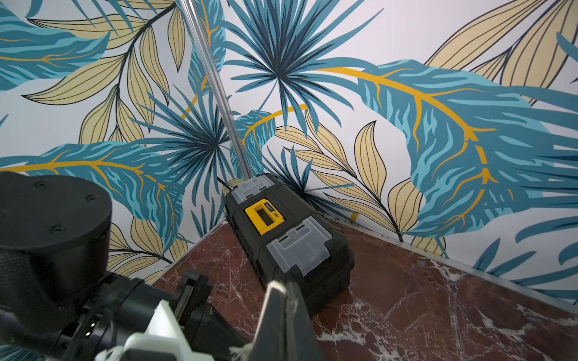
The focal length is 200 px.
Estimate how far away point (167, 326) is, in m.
0.130
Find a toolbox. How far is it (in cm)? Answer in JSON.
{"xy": [293, 246], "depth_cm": 44.8}
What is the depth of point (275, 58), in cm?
58.5
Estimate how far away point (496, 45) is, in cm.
32.5
